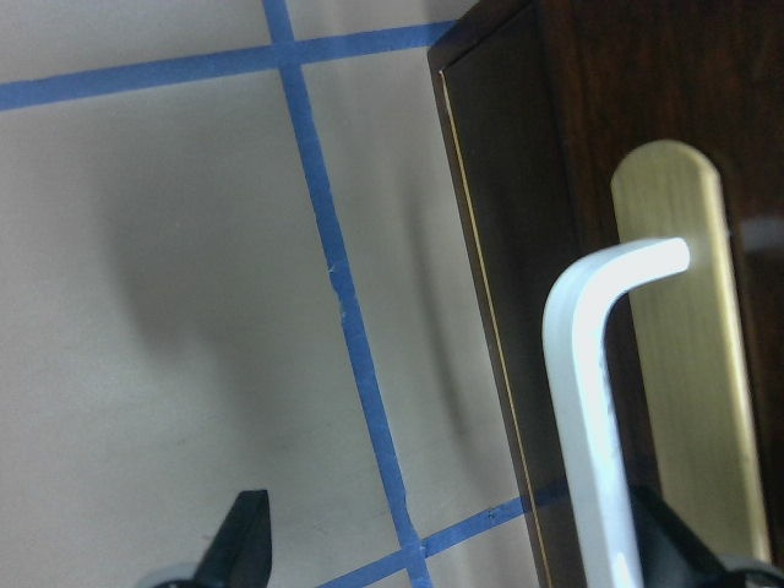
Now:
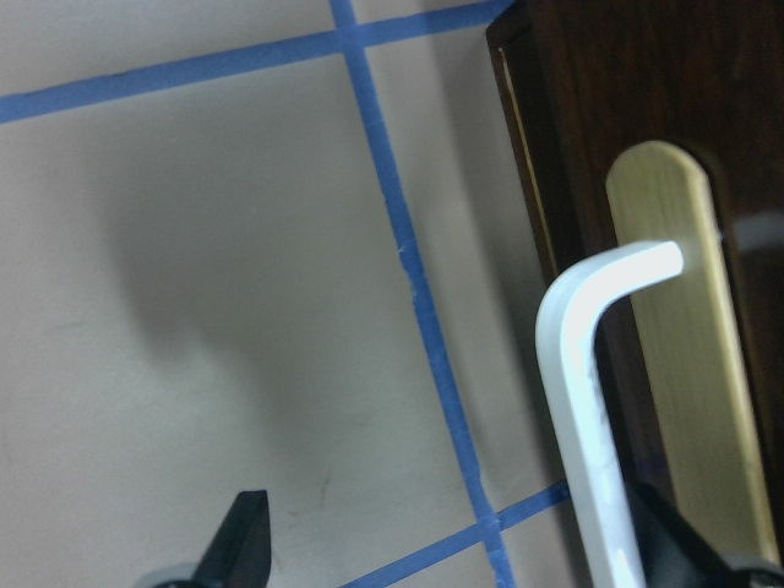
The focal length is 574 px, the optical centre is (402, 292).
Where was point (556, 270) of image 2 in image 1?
[488, 296]
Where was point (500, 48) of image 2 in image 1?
[440, 70]
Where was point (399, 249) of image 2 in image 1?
[330, 269]
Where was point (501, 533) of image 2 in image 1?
[426, 560]
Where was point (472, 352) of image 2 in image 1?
[401, 375]
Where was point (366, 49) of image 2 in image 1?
[303, 66]
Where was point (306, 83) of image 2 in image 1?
[238, 97]
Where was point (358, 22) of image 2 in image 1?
[295, 39]
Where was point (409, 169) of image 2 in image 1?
[343, 189]
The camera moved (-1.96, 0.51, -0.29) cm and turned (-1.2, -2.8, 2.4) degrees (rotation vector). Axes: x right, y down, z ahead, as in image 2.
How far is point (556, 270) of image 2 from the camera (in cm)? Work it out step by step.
In image 1: (488, 296)
Lens distortion: small
With the camera's turn undone = (488, 296) rotated by (1.2, 2.8, -2.4) degrees = (517, 280)
Parallax in x = 517 - 556 = -39 px
Pixels from centre = 517 - 402 = 115 px
Depth = (focal length * move right - pixels from centre * move ahead) / parallax = (574 * (-1.96) - 115 * (-0.29)) / (-39) = (-1125.04 - (-33.35)) / (-39) = -1091.69 / (-39) = 28.0 cm
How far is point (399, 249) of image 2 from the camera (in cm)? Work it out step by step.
In image 1: (330, 269)
Lens distortion: small
With the camera's turn undone = (330, 269) rotated by (1.2, 2.8, -2.4) degrees = (357, 260)
Parallax in x = 357 - 399 = -42 px
Pixels from centre = 357 - 402 = -45 px
Depth = (focal length * move right - pixels from centre * move ahead) / parallax = (574 * (-1.96) - (-45) * (-0.29)) / (-42) = (-1125.04 - 13.05) / (-42) = -1138.09 / (-42) = 27.1 cm
